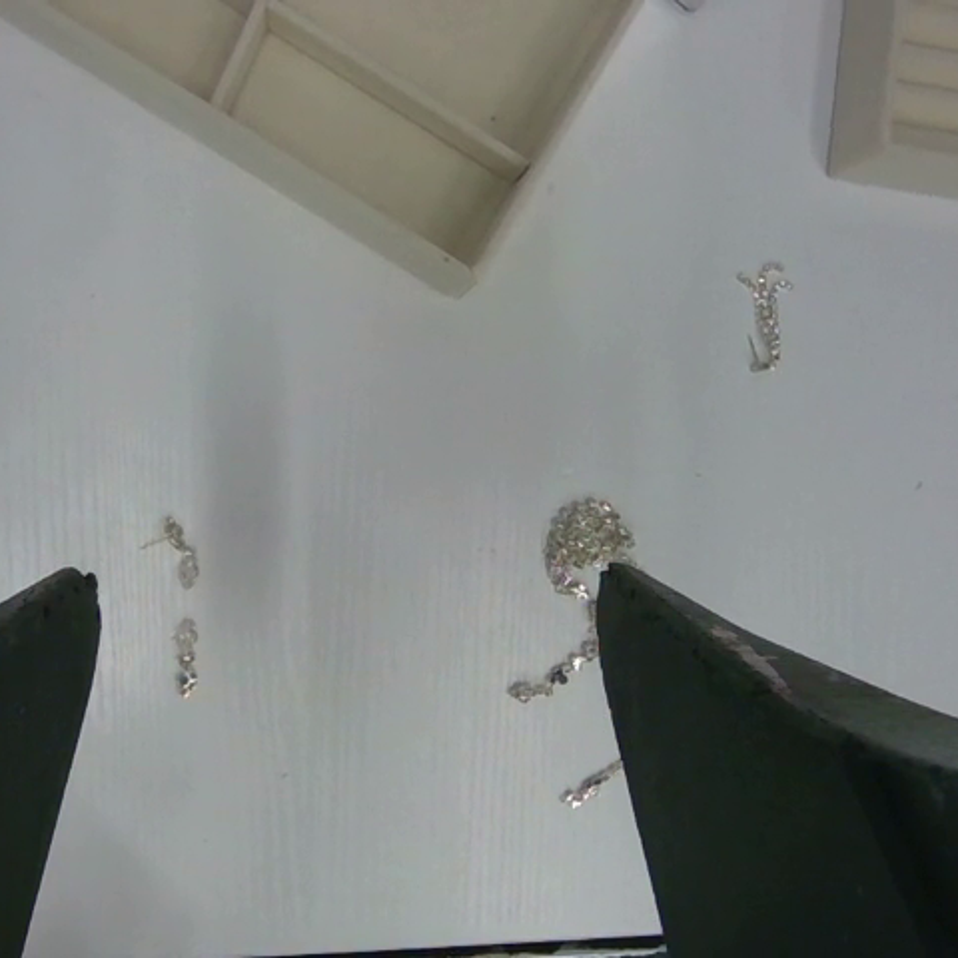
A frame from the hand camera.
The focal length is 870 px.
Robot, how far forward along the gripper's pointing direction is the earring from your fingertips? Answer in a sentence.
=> I'd say 174 mm.
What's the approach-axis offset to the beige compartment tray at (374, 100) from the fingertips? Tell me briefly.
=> 217 mm forward.
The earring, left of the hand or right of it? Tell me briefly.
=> Going by the photo, right.
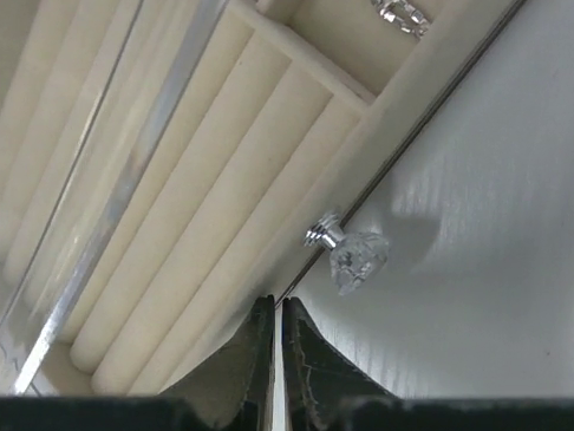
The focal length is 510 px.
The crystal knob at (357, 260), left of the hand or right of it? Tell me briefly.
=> Going by the photo, right.
